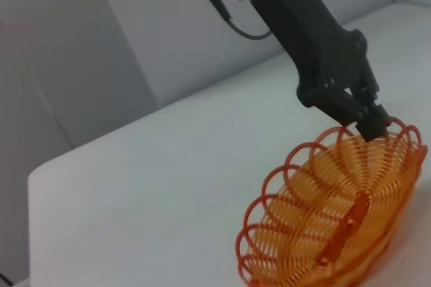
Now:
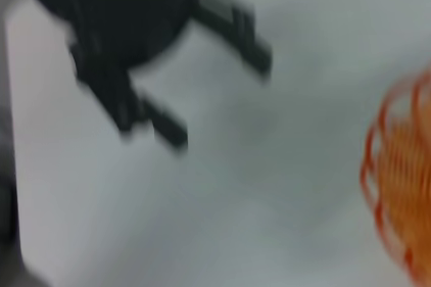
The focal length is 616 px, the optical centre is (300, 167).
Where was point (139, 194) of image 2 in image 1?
[147, 279]
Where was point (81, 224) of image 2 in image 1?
out of view
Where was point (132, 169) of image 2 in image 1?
[141, 262]
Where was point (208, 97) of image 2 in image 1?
[212, 208]
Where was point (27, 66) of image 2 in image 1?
[48, 197]
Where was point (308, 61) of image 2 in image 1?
hidden
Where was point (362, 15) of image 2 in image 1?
hidden
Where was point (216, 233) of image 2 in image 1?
out of view
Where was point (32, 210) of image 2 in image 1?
out of view
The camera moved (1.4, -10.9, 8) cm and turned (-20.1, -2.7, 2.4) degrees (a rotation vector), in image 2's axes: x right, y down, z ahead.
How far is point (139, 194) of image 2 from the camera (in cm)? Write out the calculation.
Match in image 1: (147, 279)
Lens distortion: small
With the camera's turn undone = (147, 279) rotated by (20.1, 2.7, -2.4) degrees = (178, 66)
Disparity in y = 66 − 194 = -128 px
Pixels from centre = 66 − 167 = -101 px
Depth = (focal length × move down − pixels from centre × move ahead) / disparity = (616 × (-10.9) − (-101) × 8) / (-128) = (-6714.4 − (-808)) / (-128) = -5906.4 / (-128) = 46.1 cm
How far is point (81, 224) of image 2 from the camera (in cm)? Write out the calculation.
Match in image 1: out of view, so can't triangulate
Depth ≈ 46.5 cm
